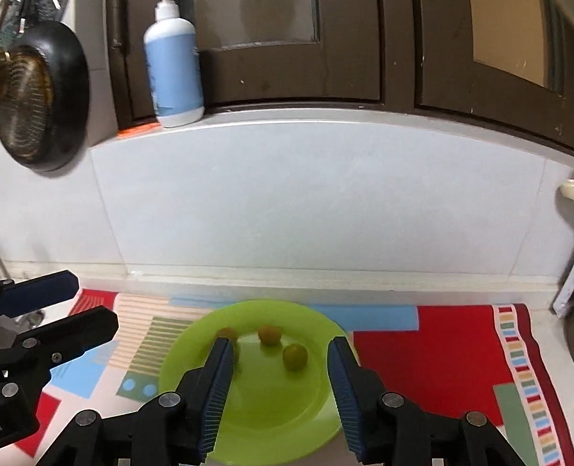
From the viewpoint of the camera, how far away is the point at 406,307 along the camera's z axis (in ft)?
1.167

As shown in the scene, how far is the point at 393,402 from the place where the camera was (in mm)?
69

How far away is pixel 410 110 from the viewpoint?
317mm

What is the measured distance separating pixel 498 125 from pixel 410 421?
0.407 metres

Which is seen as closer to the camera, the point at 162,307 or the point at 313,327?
the point at 313,327

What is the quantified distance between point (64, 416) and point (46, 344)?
0.277 m

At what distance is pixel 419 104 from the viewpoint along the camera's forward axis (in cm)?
31.2

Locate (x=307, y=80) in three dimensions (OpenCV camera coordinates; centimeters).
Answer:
(2.5, -18.5, 31.6)

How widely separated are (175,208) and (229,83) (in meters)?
0.171

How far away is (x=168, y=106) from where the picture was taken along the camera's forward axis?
0.940ft

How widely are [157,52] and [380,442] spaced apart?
0.359 meters

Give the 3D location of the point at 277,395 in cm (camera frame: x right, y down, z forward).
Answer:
(-0.9, 16.7, 26.7)

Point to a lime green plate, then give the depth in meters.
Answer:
(277, 419), 0.242 meters

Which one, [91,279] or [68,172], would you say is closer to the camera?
[68,172]

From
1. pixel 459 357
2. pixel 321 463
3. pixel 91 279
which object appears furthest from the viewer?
pixel 91 279

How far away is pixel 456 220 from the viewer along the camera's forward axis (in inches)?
12.25

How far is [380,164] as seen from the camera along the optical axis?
0.958 ft

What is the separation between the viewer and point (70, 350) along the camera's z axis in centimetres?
9.2
